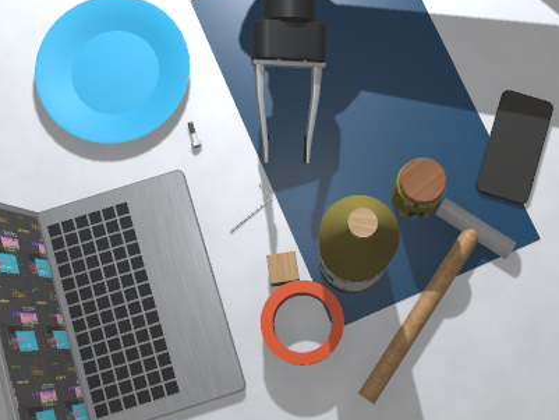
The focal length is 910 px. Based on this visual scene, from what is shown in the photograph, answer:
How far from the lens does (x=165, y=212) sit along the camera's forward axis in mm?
1237

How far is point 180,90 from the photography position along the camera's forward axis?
49.53 inches

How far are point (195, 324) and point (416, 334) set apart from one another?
0.945 ft

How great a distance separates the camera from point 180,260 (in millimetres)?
1224

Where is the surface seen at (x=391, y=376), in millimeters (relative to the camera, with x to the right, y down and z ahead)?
(144, 213, 1177)

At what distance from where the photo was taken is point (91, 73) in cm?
128.5

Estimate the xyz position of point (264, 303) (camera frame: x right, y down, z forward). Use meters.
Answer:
(-0.020, 0.124, 1.221)

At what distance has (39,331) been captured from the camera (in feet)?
3.721

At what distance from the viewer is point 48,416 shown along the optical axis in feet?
3.555

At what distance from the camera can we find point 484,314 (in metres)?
1.206

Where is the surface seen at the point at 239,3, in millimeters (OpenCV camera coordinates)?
(-58, -294, 1298)

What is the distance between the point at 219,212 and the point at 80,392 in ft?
0.969

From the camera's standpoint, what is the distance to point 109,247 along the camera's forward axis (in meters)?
1.230

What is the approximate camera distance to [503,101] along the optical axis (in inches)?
49.14
